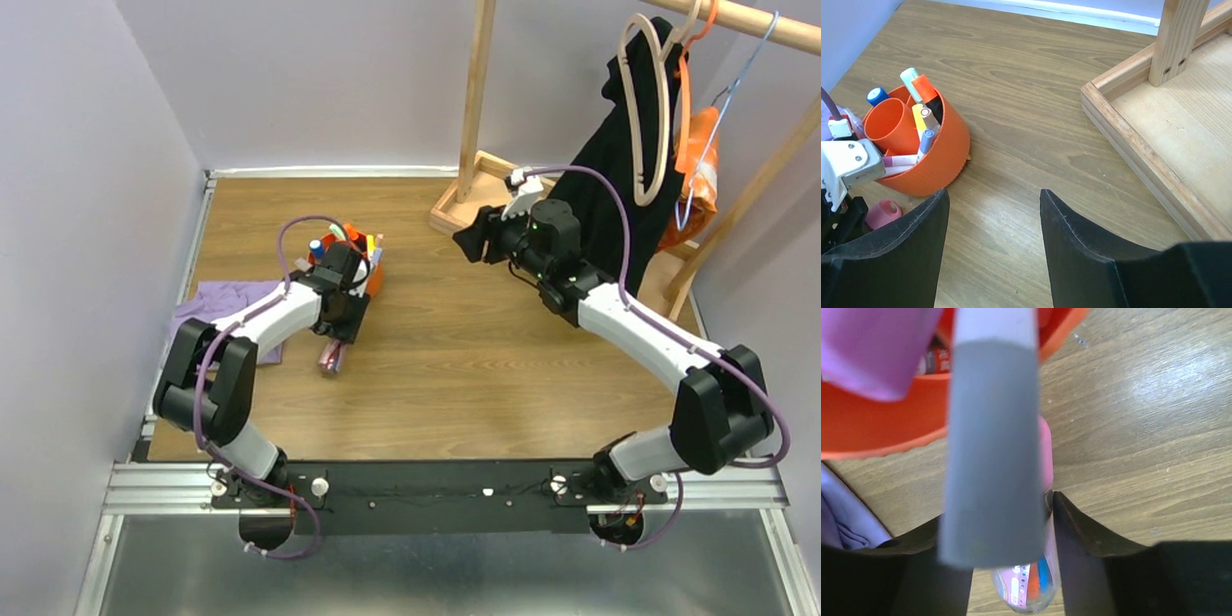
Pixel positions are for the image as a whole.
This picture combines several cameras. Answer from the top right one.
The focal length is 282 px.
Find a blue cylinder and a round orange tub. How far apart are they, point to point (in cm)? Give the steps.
Blue cylinder: at (877, 95), depth ≈ 38.2 cm
Round orange tub: at (939, 159), depth ≈ 35.4 cm
Offset in the image plane ≈ 12.6 cm
Depth offset = 38.2 - 35.4 = 2.8 cm
Straight-line distance = √(offset in the image plane² + depth offset²) = √(12.6² + 2.8²) = 12.9 cm
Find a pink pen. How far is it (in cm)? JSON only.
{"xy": [901, 160], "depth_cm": 35.6}
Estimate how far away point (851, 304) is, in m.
0.06
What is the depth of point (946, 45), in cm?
56.3
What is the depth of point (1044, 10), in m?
0.53
